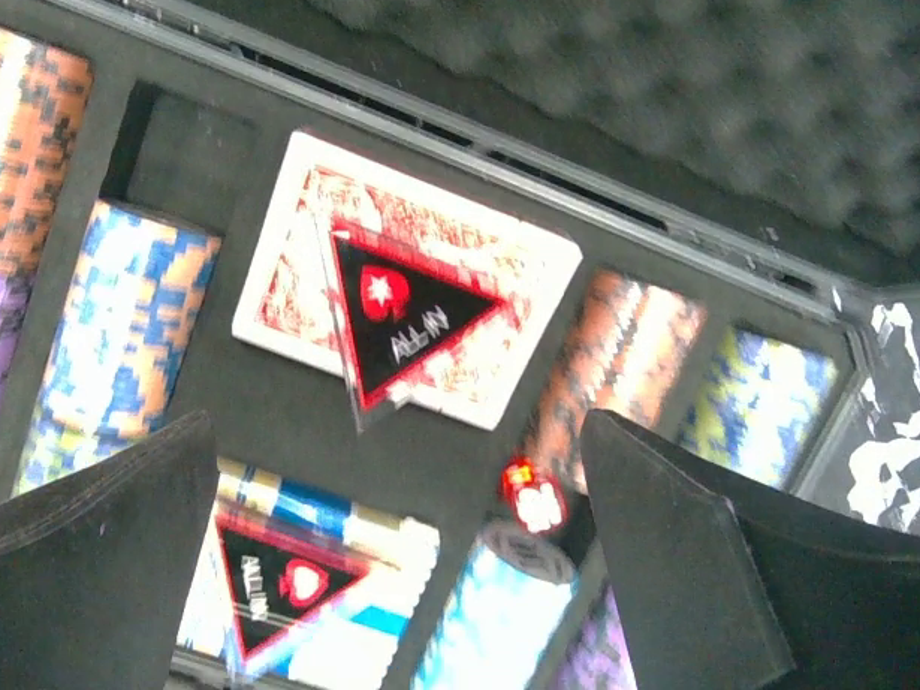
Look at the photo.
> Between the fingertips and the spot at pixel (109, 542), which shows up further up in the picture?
the fingertips
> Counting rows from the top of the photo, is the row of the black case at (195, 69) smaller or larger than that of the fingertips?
smaller
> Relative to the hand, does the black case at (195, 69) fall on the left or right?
left
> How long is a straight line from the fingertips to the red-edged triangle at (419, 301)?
roughly 0.056 m
